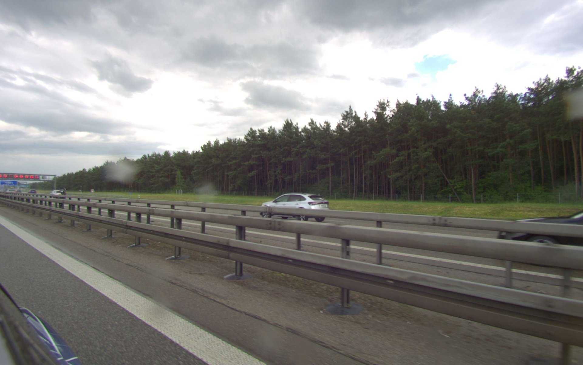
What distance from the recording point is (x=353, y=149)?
53.0 meters

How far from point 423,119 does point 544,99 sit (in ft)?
46.9

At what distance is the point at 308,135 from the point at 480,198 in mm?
30388

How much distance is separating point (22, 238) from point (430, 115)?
46904 mm

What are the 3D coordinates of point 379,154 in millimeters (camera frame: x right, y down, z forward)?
(16118, -4666, 52860)

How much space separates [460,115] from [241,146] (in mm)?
44355

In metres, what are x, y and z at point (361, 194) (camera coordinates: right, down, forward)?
(12.97, 2.23, 52.62)

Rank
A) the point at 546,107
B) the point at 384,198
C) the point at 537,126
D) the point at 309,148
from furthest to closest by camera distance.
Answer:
the point at 309,148 → the point at 384,198 → the point at 537,126 → the point at 546,107

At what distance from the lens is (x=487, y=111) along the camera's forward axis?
3747cm

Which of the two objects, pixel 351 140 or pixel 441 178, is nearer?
pixel 441 178

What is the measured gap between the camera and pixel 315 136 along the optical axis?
58.9 meters

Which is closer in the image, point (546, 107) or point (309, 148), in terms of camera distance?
point (546, 107)

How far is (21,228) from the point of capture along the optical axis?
11201 mm

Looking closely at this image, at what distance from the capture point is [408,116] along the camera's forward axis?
4635 cm

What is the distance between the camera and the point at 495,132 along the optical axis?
121 ft

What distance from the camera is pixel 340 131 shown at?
5383 cm

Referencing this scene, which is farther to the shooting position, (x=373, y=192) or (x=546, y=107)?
(x=373, y=192)

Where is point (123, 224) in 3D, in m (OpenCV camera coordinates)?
(-6.94, 1.76, 12.88)

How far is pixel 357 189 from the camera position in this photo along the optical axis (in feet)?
173

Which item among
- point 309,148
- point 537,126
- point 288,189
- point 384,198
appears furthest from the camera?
point 288,189

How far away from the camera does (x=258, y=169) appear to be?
7530cm

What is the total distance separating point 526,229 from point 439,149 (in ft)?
158

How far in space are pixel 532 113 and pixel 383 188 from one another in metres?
22.6
